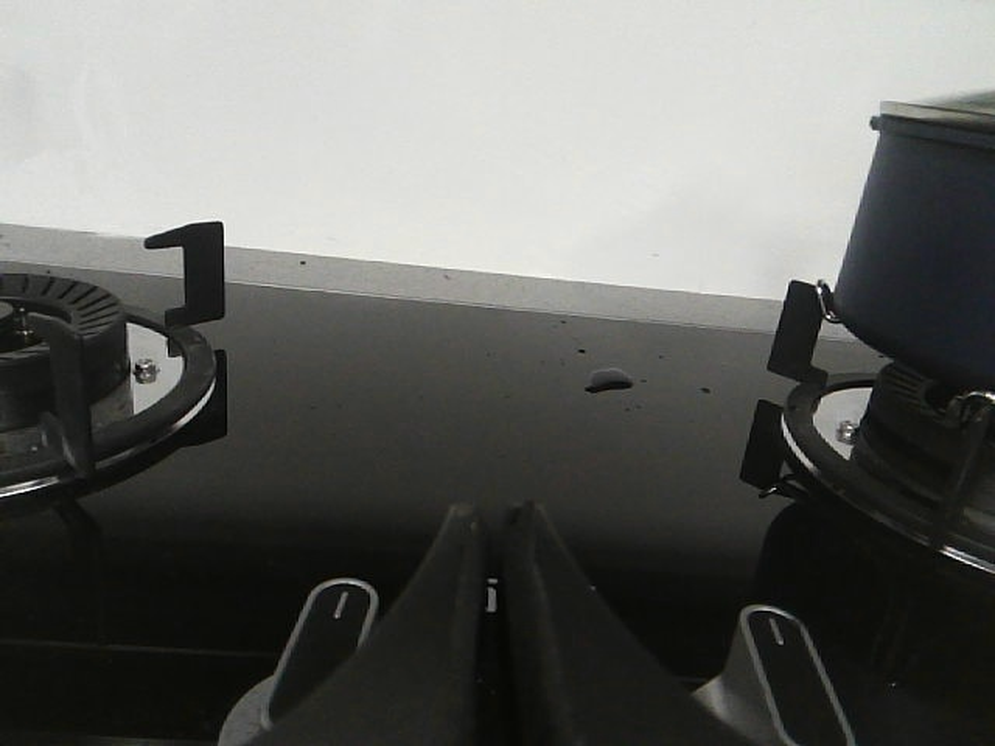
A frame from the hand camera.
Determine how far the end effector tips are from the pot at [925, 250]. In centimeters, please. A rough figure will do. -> about 23 centimeters
